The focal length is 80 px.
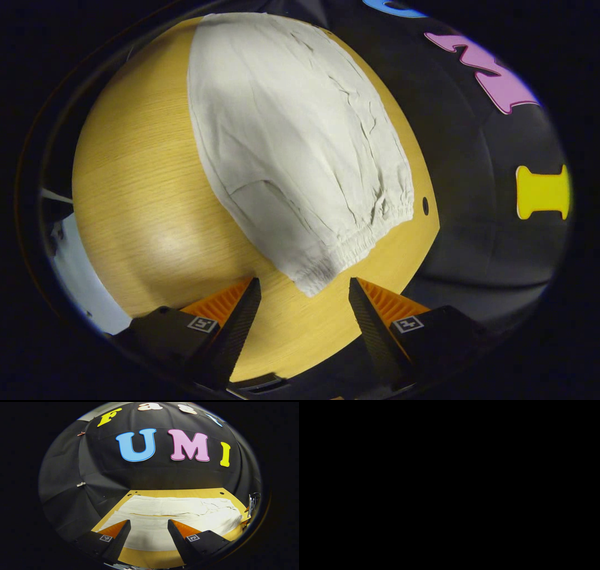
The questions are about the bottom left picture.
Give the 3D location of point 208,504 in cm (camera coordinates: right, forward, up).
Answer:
(41.4, 39.5, -13.6)

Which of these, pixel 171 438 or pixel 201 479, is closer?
pixel 171 438

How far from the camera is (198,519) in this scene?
32.3 cm

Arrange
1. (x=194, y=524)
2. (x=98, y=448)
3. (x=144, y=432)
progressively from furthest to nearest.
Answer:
(x=98, y=448), (x=144, y=432), (x=194, y=524)

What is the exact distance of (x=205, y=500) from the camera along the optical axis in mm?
451

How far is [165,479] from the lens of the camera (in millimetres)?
633

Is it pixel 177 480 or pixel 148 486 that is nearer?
pixel 177 480

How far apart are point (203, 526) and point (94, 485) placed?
974 millimetres

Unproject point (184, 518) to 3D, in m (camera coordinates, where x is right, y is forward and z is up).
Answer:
(0.202, 0.365, -0.199)

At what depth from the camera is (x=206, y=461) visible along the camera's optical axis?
1.430 ft

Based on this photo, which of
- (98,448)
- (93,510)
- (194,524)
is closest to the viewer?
(194,524)

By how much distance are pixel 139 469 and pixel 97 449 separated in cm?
50.6

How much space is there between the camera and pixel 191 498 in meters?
0.528

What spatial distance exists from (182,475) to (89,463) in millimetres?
924

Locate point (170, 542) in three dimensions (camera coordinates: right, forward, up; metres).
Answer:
(0.091, 0.233, -0.271)

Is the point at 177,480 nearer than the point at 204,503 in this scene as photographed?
No

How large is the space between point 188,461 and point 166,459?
6.80 inches

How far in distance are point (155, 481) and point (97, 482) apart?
60.5 centimetres

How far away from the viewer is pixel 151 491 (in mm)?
726

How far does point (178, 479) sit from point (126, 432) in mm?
630

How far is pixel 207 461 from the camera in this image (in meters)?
0.440

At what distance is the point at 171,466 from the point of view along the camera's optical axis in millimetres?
543

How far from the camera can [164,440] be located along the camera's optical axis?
431 millimetres
